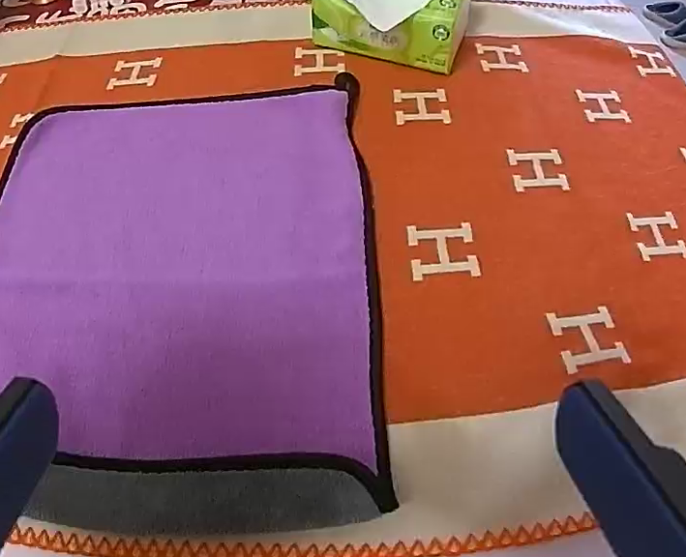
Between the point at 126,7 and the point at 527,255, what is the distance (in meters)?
0.498

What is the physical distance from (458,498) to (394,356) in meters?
0.095

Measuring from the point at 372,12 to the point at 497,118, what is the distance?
137mm

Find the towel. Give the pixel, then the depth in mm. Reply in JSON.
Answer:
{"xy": [170, 280], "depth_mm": 377}

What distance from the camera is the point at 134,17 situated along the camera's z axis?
56.2cm

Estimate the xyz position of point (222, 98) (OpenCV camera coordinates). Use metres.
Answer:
(-0.101, -0.151, 0.474)

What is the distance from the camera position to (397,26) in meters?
0.472

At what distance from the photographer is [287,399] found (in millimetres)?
335

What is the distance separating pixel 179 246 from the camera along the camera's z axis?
392 millimetres

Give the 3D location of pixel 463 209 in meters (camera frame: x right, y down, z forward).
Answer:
(0.088, -0.049, 0.420)

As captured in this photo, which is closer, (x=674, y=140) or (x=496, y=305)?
(x=496, y=305)

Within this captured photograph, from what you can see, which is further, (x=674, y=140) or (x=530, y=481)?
(x=674, y=140)

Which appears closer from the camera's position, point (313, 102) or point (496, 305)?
point (496, 305)

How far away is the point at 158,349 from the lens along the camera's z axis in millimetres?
350

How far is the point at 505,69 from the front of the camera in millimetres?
515

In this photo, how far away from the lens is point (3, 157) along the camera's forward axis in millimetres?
445

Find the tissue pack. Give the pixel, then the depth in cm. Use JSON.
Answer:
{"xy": [393, 19], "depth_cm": 45.1}

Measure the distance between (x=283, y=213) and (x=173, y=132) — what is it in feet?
0.411

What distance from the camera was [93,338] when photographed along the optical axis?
0.351 meters
